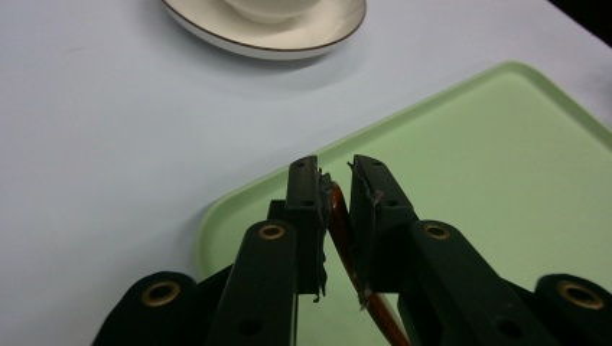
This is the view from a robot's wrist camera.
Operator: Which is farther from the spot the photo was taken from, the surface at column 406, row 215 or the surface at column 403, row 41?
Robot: The surface at column 403, row 41, by depth.
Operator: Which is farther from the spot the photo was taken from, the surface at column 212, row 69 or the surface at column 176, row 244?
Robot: The surface at column 212, row 69, by depth.
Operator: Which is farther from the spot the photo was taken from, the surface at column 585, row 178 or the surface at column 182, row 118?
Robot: The surface at column 585, row 178, by depth.
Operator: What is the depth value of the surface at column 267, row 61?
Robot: I'd say 258 mm.
